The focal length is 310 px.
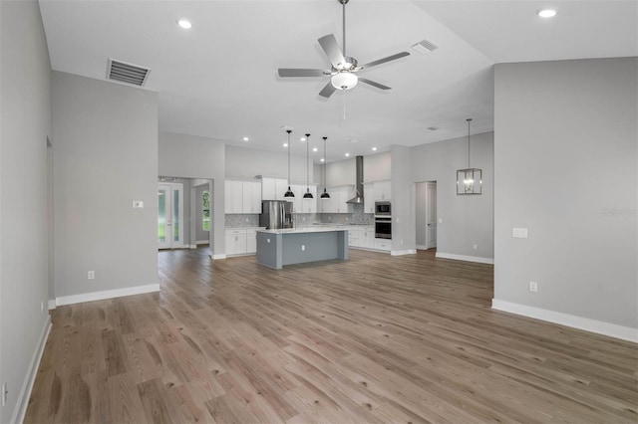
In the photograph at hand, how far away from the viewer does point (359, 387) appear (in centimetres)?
231

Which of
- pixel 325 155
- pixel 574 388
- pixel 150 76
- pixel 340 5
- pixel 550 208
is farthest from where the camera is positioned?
pixel 325 155

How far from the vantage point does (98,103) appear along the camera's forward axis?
461 cm

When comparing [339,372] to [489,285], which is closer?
[339,372]

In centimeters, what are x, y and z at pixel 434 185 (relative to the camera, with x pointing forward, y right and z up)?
(1129, 425, 98)

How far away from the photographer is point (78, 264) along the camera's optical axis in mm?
4422

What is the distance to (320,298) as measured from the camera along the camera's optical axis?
185 inches

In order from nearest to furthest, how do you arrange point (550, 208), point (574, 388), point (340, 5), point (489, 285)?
point (574, 388)
point (340, 5)
point (550, 208)
point (489, 285)

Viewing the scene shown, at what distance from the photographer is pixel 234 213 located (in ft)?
30.3

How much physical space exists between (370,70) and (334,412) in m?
4.08

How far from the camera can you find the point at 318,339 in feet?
10.4

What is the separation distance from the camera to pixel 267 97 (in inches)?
211

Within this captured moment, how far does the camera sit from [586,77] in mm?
3557

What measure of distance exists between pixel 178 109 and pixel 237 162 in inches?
140

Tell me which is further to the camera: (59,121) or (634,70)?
(59,121)

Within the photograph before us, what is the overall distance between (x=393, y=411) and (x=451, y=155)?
7.94 metres

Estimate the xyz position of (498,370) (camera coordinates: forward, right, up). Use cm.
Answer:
(255, 150, -133)

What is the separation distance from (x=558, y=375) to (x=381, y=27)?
368 cm

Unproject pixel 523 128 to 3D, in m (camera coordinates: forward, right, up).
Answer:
(3.90, 2.61, 1.06)

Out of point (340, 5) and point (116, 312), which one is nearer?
point (340, 5)

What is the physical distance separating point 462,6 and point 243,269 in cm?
613

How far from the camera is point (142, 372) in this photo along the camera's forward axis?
8.26ft

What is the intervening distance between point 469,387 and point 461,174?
23.3 feet
